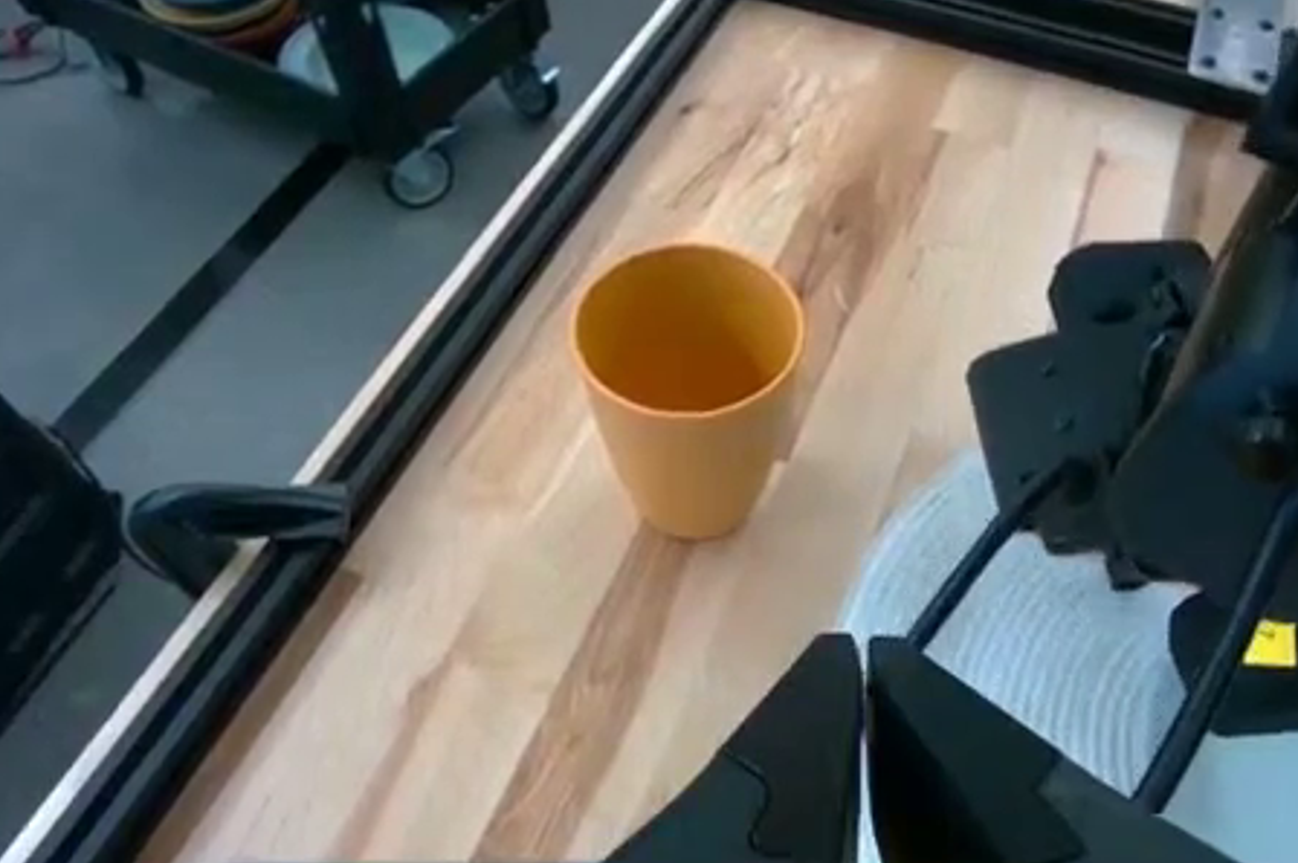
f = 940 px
How far away from the viewer does the orange cup sit? (in cm) Round it.
approx. 37 centimetres
How much is the width of the orange cup? (in cm) Round it.
approx. 7 centimetres
Please, the length of the orange cup? (in cm) Round it.
approx. 12 centimetres
